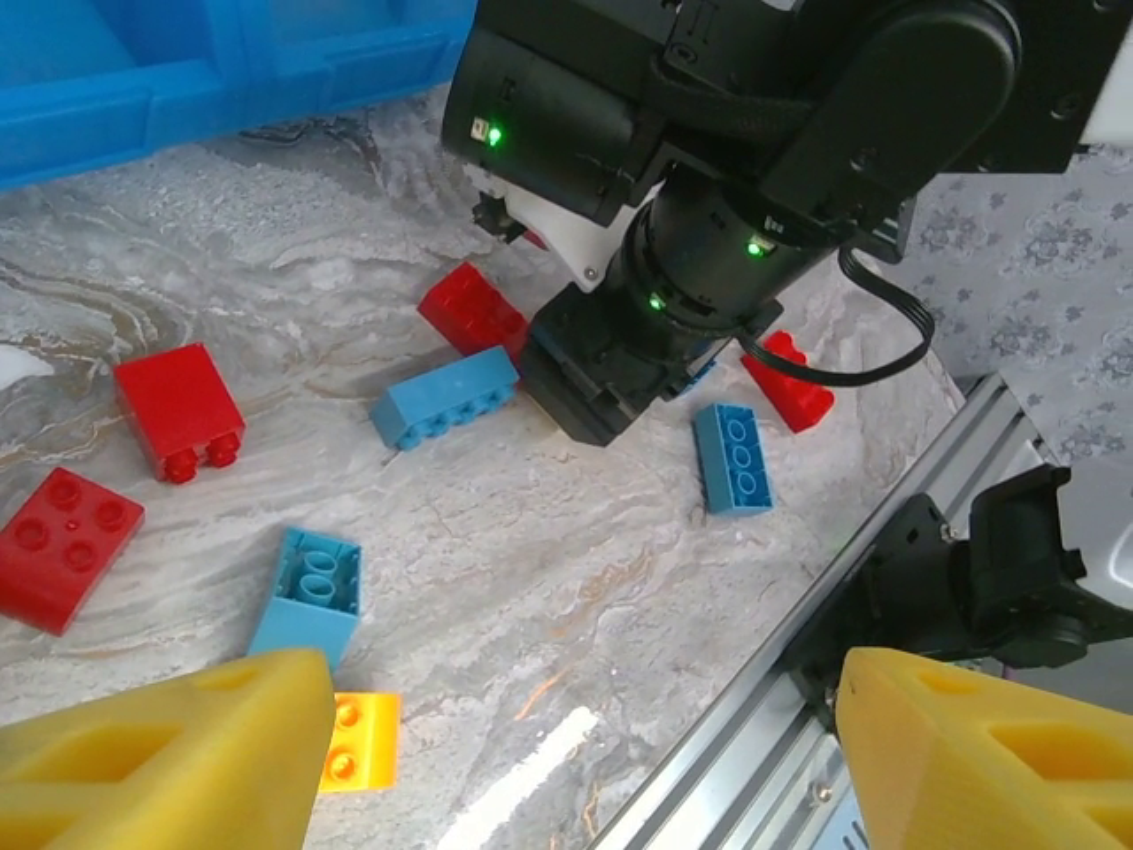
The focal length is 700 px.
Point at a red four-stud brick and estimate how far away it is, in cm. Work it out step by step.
Position in the image: (68, 546)
Edge pixels: (12, 516), (98, 579)
Size in the image = √((98 − 12)² + (579 − 516)²) = 107 px
True size ≈ 3.4 cm
Depth = focal length × true size ÷ size in the image = 700 × 3.4 ÷ 107 = 22.2 cm
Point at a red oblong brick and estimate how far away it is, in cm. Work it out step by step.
Position in the image: (177, 408)
Edge pixels: (157, 355), (207, 465)
Size in the image = √((207 − 157)² + (465 − 355)²) = 121 px
True size ≈ 4.5 cm
Depth = focal length × true size ÷ size in the image = 700 × 4.5 ÷ 121 = 26.0 cm
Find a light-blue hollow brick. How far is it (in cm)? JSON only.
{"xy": [310, 594], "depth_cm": 25.4}
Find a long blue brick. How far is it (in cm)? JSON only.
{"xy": [443, 394], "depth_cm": 31.0}
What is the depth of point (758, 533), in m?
0.420
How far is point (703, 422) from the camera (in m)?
0.414
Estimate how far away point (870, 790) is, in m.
0.084
